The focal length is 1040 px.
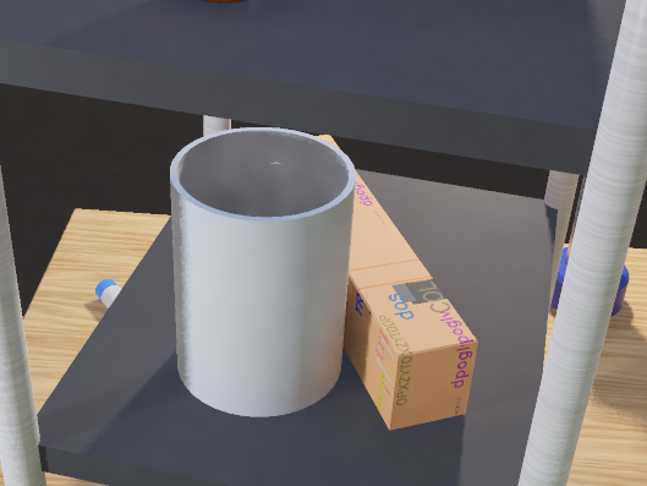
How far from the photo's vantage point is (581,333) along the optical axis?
0.341 metres

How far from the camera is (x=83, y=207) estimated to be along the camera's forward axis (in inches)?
95.03

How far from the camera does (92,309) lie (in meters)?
0.851

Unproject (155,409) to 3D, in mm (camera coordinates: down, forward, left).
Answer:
(75, 469, 75)

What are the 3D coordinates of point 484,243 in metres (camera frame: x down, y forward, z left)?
(0.000, 0.594, -0.092)

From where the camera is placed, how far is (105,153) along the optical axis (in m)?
2.624

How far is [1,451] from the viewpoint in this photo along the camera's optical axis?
0.443 meters

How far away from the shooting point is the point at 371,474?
1.451ft

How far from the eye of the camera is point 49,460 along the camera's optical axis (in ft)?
1.481

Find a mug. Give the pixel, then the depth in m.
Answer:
(261,268), 0.422 m

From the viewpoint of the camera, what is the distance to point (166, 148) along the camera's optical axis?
2.661 m
